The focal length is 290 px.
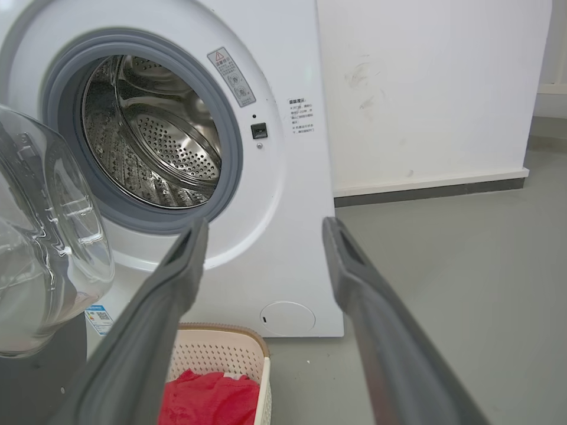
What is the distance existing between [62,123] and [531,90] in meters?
1.23

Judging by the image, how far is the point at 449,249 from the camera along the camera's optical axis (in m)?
0.86

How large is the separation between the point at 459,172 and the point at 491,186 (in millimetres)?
129

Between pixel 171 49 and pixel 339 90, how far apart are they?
672 millimetres

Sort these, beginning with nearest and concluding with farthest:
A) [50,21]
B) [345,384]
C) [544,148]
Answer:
[50,21]
[345,384]
[544,148]

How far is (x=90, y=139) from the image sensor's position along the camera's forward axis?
54.1 cm

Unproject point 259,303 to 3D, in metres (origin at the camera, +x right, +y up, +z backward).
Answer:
(-0.051, -0.185, -0.598)

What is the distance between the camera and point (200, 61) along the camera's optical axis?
39.0 centimetres

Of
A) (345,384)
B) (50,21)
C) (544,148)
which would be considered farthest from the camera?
(544,148)

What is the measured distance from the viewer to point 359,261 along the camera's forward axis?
3.56 inches

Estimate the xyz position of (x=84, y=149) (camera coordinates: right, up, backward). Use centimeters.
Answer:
(-38.1, 12.1, -52.5)

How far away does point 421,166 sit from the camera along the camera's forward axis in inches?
41.35

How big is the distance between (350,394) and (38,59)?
779 millimetres

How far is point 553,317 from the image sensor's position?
24.90 inches

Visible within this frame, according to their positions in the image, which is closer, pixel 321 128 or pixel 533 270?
pixel 321 128

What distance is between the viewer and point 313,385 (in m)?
0.59

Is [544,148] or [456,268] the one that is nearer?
[456,268]

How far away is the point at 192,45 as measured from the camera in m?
0.38

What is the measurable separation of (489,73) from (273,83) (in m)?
0.85

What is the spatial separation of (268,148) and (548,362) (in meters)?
0.65

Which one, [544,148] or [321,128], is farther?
[544,148]

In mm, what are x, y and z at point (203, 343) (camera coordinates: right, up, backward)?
(-161, -263, -574)

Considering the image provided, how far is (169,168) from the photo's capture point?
0.89m
